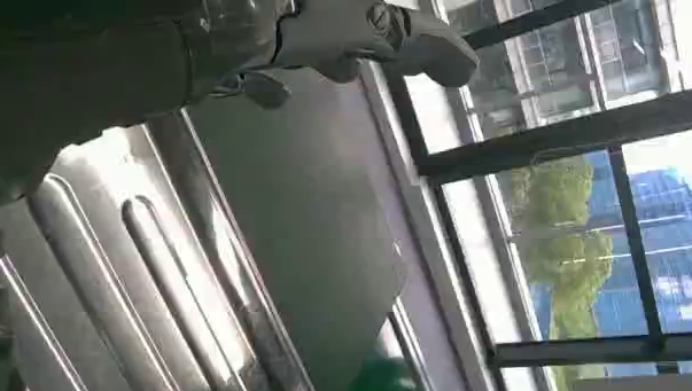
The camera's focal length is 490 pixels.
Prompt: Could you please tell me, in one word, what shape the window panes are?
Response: Rectangular

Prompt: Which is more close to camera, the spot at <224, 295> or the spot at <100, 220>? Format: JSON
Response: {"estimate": "spot at <100, 220>"}

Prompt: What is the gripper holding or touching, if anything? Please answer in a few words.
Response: Nothing that can be seen

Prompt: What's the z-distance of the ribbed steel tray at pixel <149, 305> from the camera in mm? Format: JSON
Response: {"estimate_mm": 275}

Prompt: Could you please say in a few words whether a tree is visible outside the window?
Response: Yes, a tree is visible

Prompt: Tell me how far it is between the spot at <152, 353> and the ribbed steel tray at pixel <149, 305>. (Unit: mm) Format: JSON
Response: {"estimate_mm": 27}

